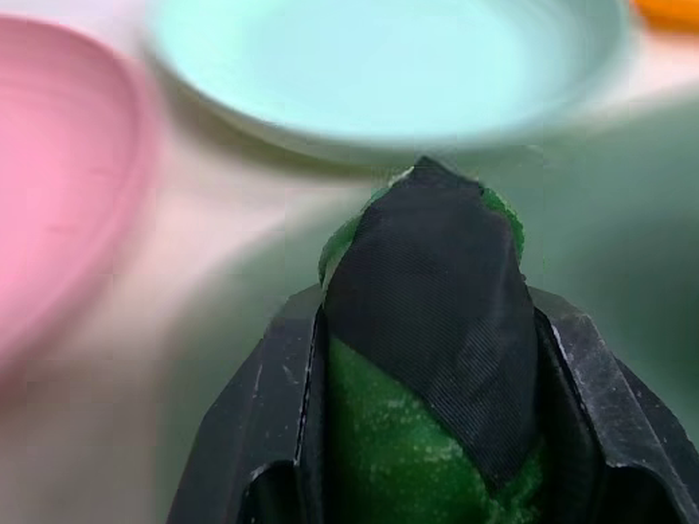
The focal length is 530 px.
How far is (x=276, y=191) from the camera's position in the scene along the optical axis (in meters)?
0.18

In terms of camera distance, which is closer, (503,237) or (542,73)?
(503,237)

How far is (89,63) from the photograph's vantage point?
192mm

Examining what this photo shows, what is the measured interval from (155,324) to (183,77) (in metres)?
0.09

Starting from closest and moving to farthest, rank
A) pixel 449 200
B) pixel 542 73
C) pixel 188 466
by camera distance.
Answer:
pixel 188 466, pixel 449 200, pixel 542 73

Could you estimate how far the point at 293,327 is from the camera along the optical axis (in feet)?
0.25

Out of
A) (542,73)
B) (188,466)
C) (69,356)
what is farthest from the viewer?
(542,73)

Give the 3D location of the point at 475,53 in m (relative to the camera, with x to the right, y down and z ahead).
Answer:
(0.055, -0.092, 0.229)

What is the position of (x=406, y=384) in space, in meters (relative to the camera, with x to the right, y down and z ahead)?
(0.007, 0.015, 0.063)

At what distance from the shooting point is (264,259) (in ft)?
0.51

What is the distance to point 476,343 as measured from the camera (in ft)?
0.21

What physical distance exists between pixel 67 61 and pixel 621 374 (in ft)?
0.70

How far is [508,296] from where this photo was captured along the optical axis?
70mm

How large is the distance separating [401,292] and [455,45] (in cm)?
19.7

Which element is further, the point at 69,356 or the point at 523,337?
the point at 69,356

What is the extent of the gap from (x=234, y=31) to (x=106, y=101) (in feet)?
0.25

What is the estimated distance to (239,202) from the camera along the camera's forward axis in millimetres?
172

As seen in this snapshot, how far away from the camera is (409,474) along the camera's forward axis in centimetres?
5.9

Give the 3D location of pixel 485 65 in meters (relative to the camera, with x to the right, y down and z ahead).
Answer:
(0.058, -0.084, 0.222)

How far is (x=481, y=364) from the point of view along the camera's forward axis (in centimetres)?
6.3

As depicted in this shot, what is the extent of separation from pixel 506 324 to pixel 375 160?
109 mm
